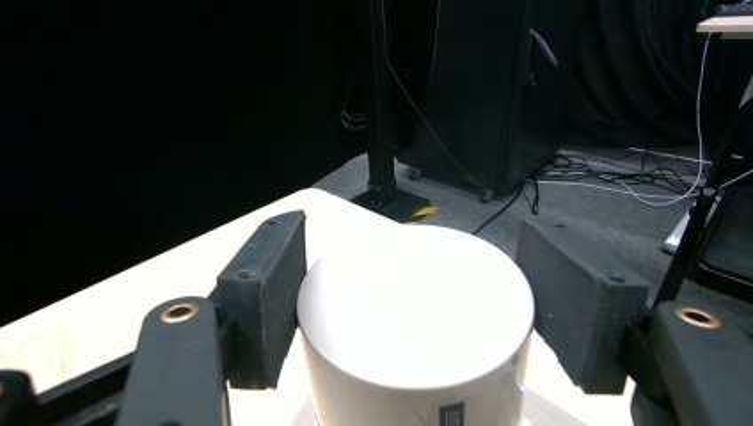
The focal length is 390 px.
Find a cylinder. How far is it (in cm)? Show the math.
Pixel: (414, 307)
Endpoints: (301, 324), (531, 324)
Size in the image = 531 − 301 = 230 px
Actual size ≈ 4.2 cm
Distance from the camera = focal length × actual size ÷ size in the image = 390 × 4.2 ÷ 230 = 7.1 cm
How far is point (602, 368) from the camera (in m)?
0.07
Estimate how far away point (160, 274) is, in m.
0.41
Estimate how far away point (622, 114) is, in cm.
182.2
